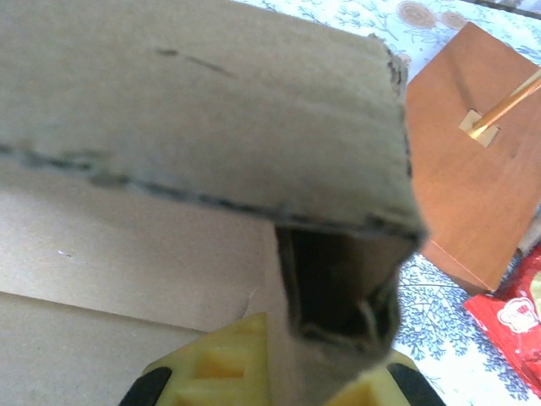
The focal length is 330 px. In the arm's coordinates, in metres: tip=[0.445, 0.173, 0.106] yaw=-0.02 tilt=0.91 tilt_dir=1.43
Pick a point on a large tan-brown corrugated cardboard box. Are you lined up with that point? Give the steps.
Large tan-brown corrugated cardboard box: pixel (259, 114)
Spot straight below the gripper: (253, 344)
Offset right in the image: about -0.012 m
Offset up in the image: about 0.028 m
Image right, in the arm's axes = (cos(yaw), sin(yaw)) = (cos(-0.02), sin(-0.02)) = (1.000, -0.020)
Image up, in the arm's axes = (-sin(yaw), cos(yaw)) = (0.020, 1.000)
Move = offset right * image right + offset up * image up = -0.012 * (1.000, -0.020) + 0.028 * (0.020, 1.000) = (-0.011, 0.028) m
Goal = tip + move = (0.445, 0.173) + (-0.011, 0.028) = (0.434, 0.201) m
Distance to move = sqrt((-0.011)^2 + 0.028^2) = 0.030 m
Lined up (within 0.02 m)? 0.030 >= 0.02, so no
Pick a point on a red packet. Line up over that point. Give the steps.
Red packet: pixel (505, 315)
Spot straight below the gripper: (253, 344)
Offset right in the image: about 0.142 m
Offset up in the image: about 0.015 m
Image right, in the arm's axes = (cos(yaw), sin(yaw)) = (cos(-0.02), sin(-0.02)) = (1.000, -0.020)
Image up, in the arm's axes = (-sin(yaw), cos(yaw)) = (0.020, 1.000)
Move = offset right * image right + offset up * image up = 0.142 * (1.000, -0.020) + 0.015 * (0.020, 1.000) = (0.142, 0.012) m
Goal = tip + move = (0.445, 0.173) + (0.142, 0.012) = (0.587, 0.185) m
Distance to move = sqrt(0.142^2 + 0.012^2) = 0.143 m
Lined up to begin with (within 0.02 m)? 0.143 >= 0.02, so no
